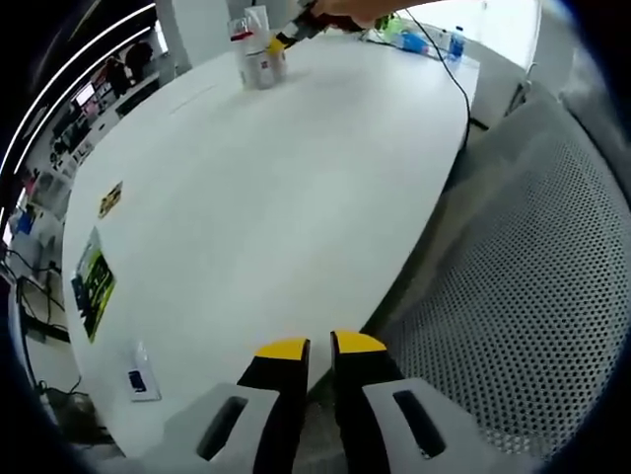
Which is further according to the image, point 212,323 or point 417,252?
point 417,252

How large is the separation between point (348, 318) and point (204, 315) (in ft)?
0.367

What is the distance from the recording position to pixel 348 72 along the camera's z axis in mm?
349

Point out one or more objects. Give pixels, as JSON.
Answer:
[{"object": "black cable", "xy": [451, 74]}, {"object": "grey mesh chair", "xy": [532, 296]}, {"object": "small card", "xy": [138, 380]}]

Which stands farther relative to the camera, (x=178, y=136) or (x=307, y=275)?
(x=178, y=136)

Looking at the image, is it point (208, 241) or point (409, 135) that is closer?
point (208, 241)

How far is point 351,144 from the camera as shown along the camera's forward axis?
0.720 ft

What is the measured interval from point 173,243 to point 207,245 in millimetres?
46

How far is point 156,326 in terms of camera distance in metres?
0.134

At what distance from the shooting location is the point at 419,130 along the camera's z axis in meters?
0.233

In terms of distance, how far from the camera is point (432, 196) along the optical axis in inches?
7.12

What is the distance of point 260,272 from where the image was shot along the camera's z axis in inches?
6.14

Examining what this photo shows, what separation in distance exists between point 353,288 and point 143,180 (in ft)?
1.092

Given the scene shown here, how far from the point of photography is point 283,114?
26.3cm

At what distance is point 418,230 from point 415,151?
109mm

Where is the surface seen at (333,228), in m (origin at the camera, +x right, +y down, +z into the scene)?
(0.012, -0.007, 0.170)

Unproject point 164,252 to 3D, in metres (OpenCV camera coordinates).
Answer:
(-0.157, 0.015, 0.169)

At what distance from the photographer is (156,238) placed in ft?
0.583
